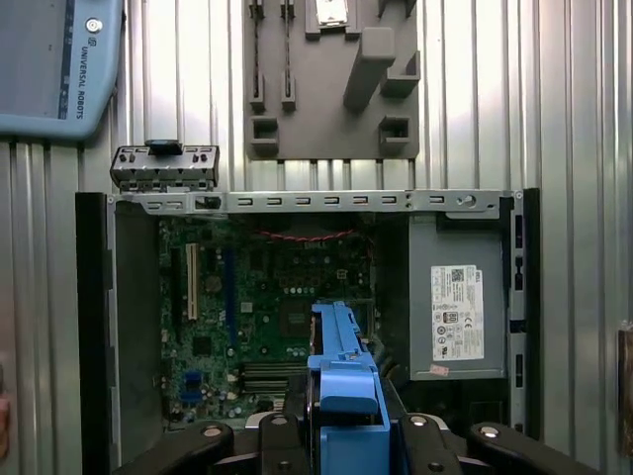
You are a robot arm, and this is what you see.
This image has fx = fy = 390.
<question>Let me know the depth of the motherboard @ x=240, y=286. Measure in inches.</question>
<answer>About 17.8 inches.</answer>
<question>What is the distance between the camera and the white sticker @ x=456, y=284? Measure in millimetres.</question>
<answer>About 319 millimetres.</answer>
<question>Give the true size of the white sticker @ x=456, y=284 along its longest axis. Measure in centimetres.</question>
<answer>About 7.6 centimetres.</answer>
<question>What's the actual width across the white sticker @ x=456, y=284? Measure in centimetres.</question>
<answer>About 4.2 centimetres.</answer>
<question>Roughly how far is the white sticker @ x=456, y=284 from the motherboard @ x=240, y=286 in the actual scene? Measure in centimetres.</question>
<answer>About 24.3 centimetres.</answer>
